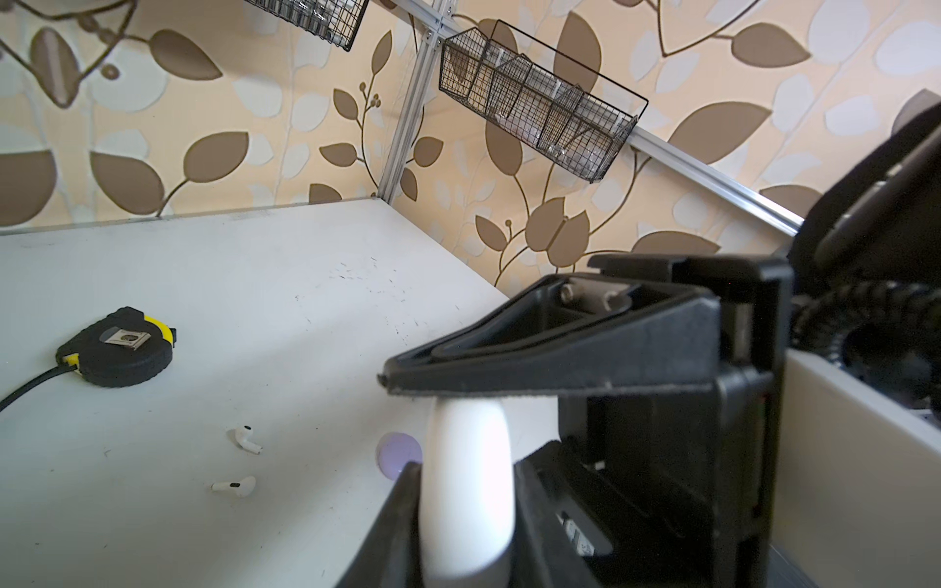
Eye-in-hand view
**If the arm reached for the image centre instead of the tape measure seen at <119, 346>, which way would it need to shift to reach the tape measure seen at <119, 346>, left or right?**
left

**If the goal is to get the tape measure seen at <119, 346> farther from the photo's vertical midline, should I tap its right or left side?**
right

